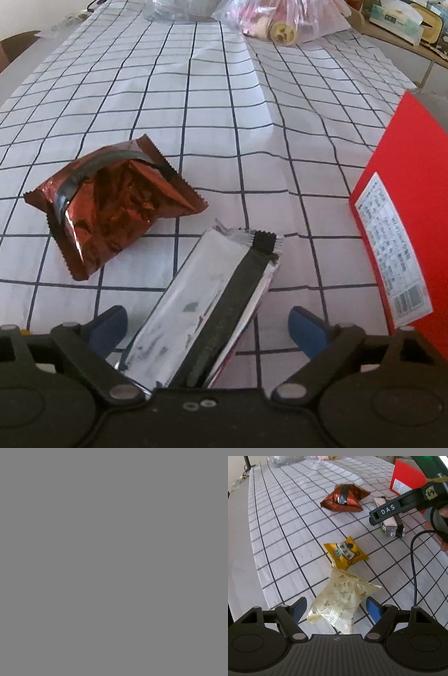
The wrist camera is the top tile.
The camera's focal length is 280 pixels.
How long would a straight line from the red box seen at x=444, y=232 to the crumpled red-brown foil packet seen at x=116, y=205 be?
roughly 177 millimetres
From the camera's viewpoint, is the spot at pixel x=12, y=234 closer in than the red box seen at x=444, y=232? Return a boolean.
false
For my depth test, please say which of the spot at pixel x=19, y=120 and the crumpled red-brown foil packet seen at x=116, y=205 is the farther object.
the spot at pixel x=19, y=120
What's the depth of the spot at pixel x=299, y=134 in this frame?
roughly 253 millimetres
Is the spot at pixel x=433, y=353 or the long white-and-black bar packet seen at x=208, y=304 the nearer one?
the spot at pixel x=433, y=353
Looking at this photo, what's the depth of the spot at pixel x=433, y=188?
roughly 119 millimetres
